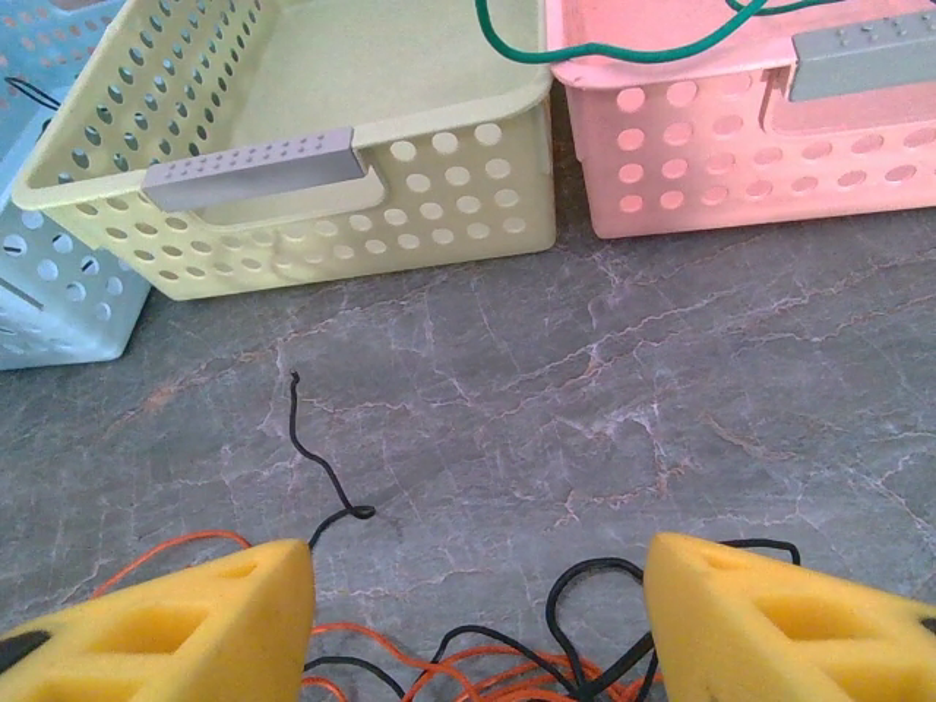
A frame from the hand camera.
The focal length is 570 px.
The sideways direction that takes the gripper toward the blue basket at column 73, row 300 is left.
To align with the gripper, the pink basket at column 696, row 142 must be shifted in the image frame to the left.
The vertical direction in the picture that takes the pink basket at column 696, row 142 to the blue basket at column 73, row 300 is down.
